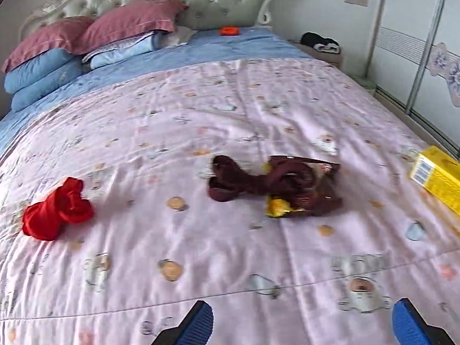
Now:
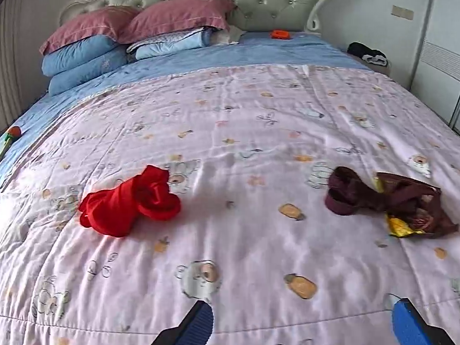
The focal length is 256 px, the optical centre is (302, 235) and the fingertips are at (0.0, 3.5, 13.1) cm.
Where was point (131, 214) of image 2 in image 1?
[56, 221]
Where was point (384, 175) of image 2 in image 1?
[274, 158]
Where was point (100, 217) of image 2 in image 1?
[34, 225]
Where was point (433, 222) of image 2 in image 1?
[316, 199]
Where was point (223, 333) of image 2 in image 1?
[109, 312]
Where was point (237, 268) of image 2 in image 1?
[125, 258]
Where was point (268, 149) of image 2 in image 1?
[174, 148]
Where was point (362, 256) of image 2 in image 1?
[233, 239]
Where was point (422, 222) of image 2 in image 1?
[306, 200]
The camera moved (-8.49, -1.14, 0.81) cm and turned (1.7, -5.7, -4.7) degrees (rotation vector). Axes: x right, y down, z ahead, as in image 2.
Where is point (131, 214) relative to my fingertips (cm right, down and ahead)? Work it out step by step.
Same point in image 1: (56, 221)
Lens distortion: too large to triangulate
Depth ≈ 18.4 cm
Right of the camera ≈ -14.8 cm
Down from the camera ≈ -1.8 cm
Offset = (right, down, depth) - fingertips = (-14.8, -1.8, 18.4) - (0.0, 3.5, 13.1) = (-14.8, -5.3, 5.3) cm
Between the fingers? no
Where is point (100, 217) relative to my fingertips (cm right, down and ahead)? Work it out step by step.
Same point in image 1: (34, 225)
Lens distortion: too large to triangulate
Depth ≈ 16.8 cm
Right of the camera ≈ -17.4 cm
Down from the camera ≈ -1.6 cm
Offset = (right, down, depth) - fingertips = (-17.4, -1.6, 16.8) - (0.0, 3.5, 13.1) = (-17.4, -5.1, 3.7) cm
Between the fingers? no
